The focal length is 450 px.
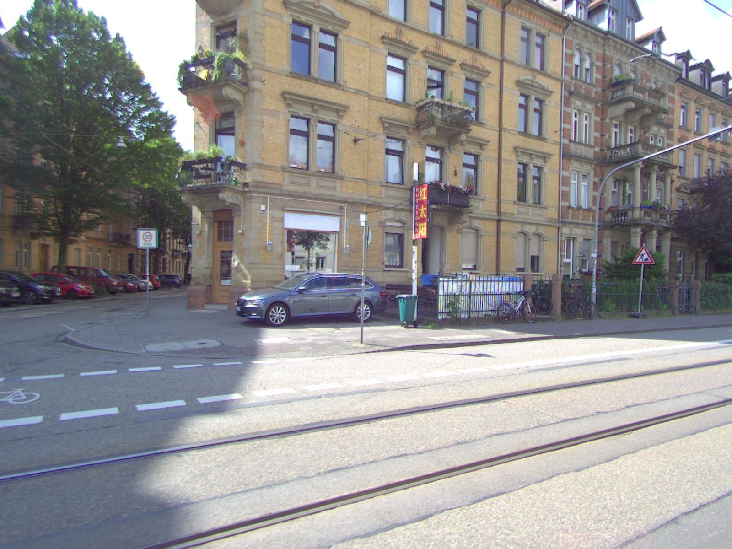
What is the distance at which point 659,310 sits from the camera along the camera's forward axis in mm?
20806

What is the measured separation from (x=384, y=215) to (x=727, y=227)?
68.8ft

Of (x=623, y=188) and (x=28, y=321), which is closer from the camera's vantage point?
(x=28, y=321)

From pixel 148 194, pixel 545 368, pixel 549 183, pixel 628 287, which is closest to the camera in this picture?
pixel 545 368

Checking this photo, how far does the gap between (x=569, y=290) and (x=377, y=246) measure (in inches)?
308

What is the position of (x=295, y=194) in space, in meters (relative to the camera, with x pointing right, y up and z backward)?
(-2.77, 3.02, -17.66)

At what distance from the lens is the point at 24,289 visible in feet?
70.6

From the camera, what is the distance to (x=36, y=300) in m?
21.9

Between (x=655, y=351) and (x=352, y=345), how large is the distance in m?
6.40

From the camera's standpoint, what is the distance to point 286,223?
17521mm

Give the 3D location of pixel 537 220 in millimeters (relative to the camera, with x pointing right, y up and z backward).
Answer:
(9502, 2859, -25324)

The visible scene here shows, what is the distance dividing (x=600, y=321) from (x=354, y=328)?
9203mm

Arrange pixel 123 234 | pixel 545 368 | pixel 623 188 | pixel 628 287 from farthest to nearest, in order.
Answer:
pixel 123 234
pixel 623 188
pixel 628 287
pixel 545 368

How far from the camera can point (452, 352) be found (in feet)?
29.9

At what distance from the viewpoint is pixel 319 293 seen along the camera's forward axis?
13302 mm

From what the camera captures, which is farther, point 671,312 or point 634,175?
point 634,175

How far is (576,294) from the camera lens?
18.0m

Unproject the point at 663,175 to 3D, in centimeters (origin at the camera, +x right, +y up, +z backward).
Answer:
(1863, 597, -2900)

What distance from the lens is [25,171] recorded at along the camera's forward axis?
2594cm

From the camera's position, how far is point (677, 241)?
3398cm

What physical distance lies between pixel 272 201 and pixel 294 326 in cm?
671

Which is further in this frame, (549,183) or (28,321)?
(549,183)

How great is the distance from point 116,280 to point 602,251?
108 feet
